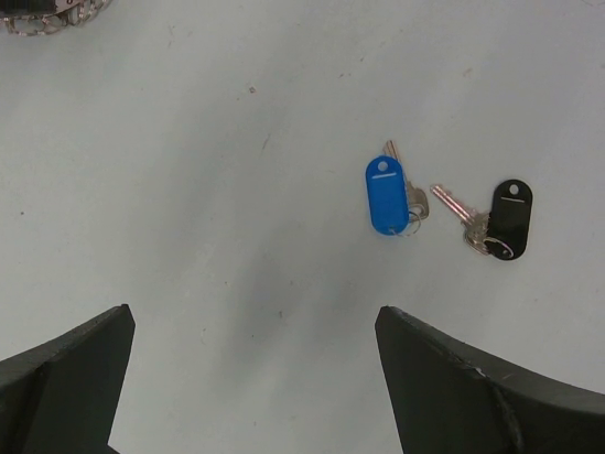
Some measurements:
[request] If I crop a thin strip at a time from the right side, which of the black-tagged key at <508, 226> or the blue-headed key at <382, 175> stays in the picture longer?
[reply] The blue-headed key.
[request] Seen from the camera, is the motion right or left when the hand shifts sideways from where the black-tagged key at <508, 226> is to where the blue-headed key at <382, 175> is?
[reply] Left.
